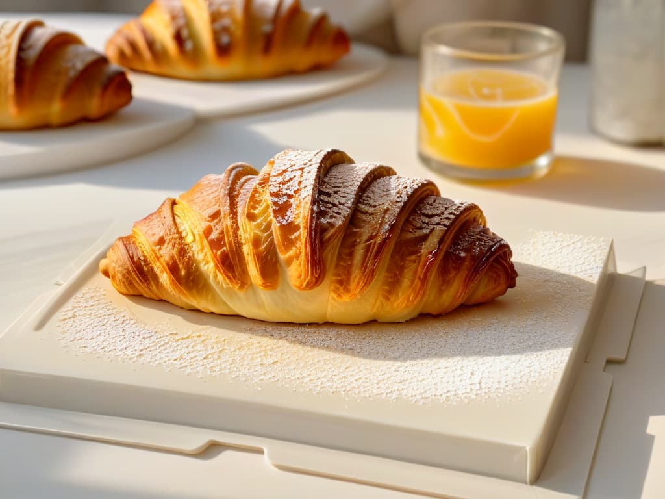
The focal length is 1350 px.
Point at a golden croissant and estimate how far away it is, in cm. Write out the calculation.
Pixel: (312, 245)
Endpoints: (112, 245), (508, 249)
Size in pixels = √((508 − 112)² + (249 − 245)²) = 396 px
Physical size ≈ 16.3 cm
Distance = focal length × physical size ÷ size in pixels = 1350 × 16.3 ÷ 396 = 55.6 cm
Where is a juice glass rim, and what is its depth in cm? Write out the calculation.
Pixel: (491, 55)
Endpoints: (421, 39), (564, 42)
Size in pixels = √((564 − 421)² + (42 − 39)²) = 143 px
Physical size ≈ 7.6 cm
Distance = focal length × physical size ÷ size in pixels = 1350 × 7.6 ÷ 143 = 71.7 cm
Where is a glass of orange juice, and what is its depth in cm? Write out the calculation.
Pixel: (489, 99)
Endpoints: (474, 178), (502, 23)
Size in pixels = √((502 − 474)² + (178 − 23)²) = 158 px
Physical size ≈ 8.3 cm
Distance = focal length × physical size ÷ size in pixels = 1350 × 8.3 ÷ 158 = 70.9 cm
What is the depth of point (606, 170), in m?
0.742
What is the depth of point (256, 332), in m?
0.555
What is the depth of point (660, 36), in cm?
73.1
